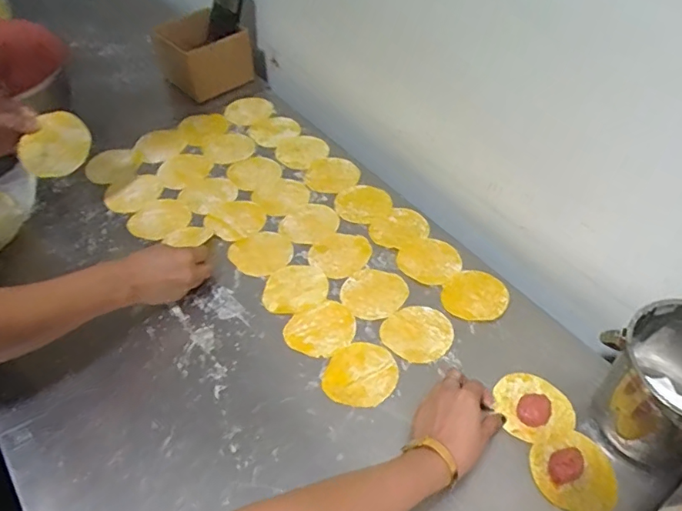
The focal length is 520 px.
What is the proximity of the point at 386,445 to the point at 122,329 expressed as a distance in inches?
14.04

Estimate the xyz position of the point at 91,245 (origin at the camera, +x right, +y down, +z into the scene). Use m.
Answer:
(-0.345, -0.013, 0.726)

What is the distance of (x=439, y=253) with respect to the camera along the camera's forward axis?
0.71 metres

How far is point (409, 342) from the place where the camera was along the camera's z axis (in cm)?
62.8

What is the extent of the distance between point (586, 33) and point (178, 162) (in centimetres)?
61.5

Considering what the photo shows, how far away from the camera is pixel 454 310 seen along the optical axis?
2.152 feet

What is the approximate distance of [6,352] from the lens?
50.6 cm

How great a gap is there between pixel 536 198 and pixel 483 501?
18.11 inches

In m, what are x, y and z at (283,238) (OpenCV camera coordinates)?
(-0.080, -0.024, 0.727)

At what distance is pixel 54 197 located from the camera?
74.5cm

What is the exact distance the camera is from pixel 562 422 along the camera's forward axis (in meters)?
0.56

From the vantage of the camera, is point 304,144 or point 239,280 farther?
point 304,144

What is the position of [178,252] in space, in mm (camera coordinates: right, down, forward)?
(-195, -3, 627)

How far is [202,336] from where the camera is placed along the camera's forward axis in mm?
634

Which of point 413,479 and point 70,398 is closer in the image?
point 413,479

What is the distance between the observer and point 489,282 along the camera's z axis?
68.2cm

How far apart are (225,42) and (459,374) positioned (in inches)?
24.95

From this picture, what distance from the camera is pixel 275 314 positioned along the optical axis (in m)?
0.65

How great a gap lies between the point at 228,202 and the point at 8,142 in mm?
279

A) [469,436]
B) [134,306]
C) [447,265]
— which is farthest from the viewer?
[447,265]

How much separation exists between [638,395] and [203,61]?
753mm

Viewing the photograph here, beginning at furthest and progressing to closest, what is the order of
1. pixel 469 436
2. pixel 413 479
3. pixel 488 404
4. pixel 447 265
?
1. pixel 447 265
2. pixel 488 404
3. pixel 469 436
4. pixel 413 479

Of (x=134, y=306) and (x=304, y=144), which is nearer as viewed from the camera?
(x=134, y=306)
